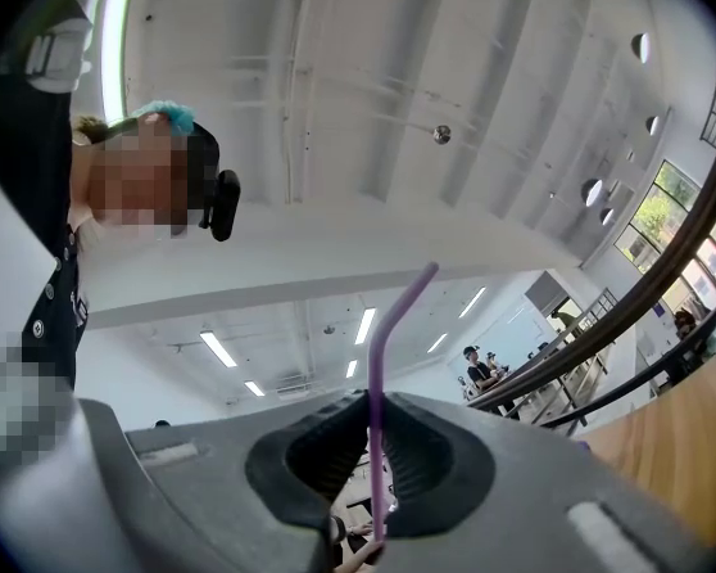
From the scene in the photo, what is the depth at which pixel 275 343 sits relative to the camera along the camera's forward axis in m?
4.183

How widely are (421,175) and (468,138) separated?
1.056 m

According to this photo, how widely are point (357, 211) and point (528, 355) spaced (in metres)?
5.382

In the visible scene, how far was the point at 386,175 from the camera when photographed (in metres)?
2.531

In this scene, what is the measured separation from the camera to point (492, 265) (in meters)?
2.256

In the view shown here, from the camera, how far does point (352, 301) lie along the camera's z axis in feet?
13.300

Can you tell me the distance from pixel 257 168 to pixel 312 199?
30.46 inches

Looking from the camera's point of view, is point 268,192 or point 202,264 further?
point 268,192

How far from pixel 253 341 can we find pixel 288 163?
351.8 centimetres

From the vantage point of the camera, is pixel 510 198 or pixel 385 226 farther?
pixel 510 198

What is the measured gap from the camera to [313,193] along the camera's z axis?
8.074 feet

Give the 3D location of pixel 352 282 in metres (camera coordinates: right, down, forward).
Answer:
(-0.050, -0.039, 1.670)

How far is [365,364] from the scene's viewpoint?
5.748 metres

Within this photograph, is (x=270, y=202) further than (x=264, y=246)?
Yes

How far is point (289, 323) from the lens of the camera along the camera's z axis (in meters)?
3.876

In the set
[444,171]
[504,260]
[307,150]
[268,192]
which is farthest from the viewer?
[444,171]

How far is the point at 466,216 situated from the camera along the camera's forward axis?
325.1 cm

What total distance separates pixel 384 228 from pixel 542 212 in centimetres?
475.7

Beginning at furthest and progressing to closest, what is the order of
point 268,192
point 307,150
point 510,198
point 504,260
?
point 510,198, point 504,260, point 268,192, point 307,150

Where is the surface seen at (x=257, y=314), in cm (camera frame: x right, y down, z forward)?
(-189.1, 50.1, 343.1)

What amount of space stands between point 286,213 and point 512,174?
4.220m

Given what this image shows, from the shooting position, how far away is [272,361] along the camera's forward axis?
4.619m

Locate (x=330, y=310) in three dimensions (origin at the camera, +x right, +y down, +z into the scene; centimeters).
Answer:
(-57.7, 49.3, 402.5)
